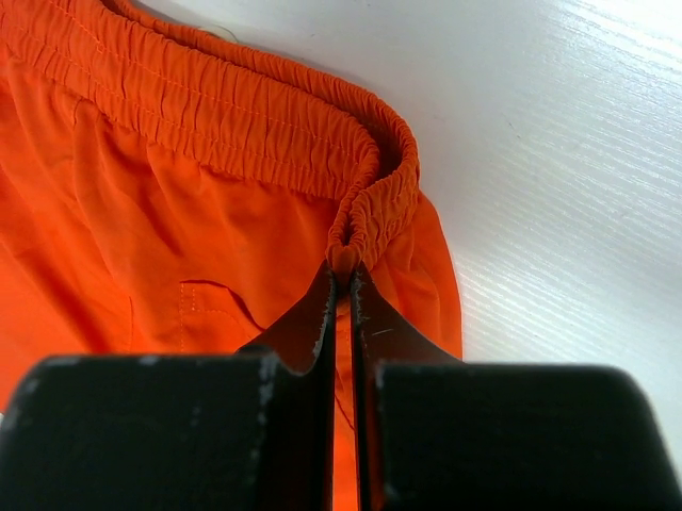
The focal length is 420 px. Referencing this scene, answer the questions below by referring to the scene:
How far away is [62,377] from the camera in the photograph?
0.108 feet

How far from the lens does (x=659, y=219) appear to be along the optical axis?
0.157m

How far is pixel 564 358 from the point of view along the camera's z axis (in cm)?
19.2

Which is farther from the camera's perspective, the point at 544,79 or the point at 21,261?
the point at 21,261

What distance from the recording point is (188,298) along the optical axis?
0.716 feet

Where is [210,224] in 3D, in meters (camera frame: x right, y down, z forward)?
(-0.064, -0.016, 0.198)

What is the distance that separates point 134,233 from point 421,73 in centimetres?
15.4

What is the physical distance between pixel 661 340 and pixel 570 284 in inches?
1.72

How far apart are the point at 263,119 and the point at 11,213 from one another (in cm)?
16.7

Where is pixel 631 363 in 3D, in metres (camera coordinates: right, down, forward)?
(0.127, 0.047, 0.183)

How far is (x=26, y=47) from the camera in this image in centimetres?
19.1

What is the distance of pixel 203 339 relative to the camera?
225mm

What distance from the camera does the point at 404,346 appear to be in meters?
0.077

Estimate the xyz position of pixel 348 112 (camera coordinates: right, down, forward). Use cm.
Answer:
(0.1, -5.7, 16.3)

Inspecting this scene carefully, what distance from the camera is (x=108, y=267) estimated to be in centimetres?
21.4

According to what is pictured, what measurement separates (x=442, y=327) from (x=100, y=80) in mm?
186

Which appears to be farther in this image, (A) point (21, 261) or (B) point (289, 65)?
(A) point (21, 261)

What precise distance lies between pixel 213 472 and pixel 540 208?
170mm

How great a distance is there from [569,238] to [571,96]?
5.6 cm

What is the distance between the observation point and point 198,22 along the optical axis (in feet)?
0.603
